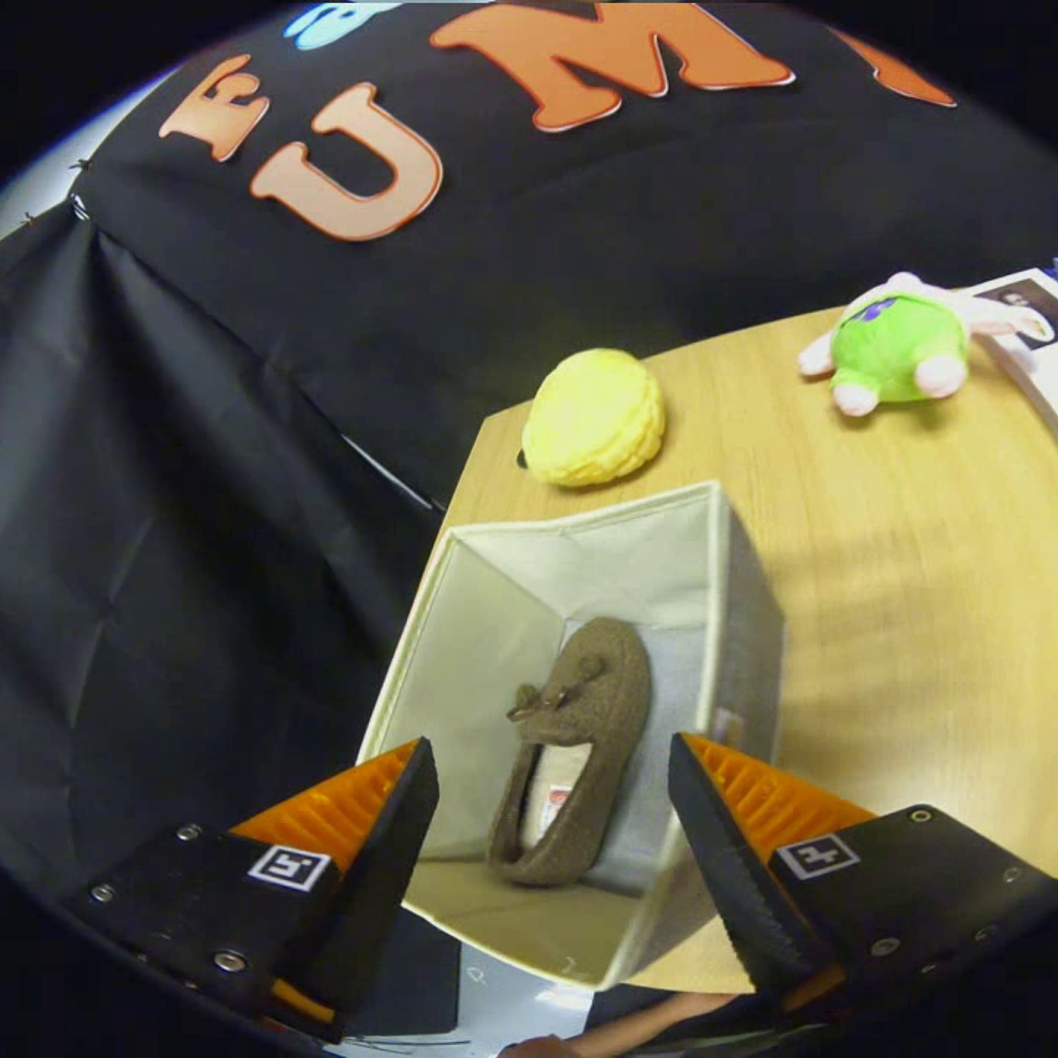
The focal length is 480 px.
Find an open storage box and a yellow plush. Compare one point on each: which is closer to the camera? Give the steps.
Open storage box: at (492, 616), depth: about 31.2 cm
Yellow plush: at (594, 420), depth: about 44.4 cm
Comparison: 31.2 < 44.4
Answer: open storage box
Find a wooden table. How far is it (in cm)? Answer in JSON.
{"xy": [917, 559], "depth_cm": 27.7}
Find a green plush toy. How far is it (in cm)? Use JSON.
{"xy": [897, 346], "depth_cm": 26.5}
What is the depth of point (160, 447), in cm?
62.7
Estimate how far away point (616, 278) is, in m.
0.540
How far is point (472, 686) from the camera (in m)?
0.290
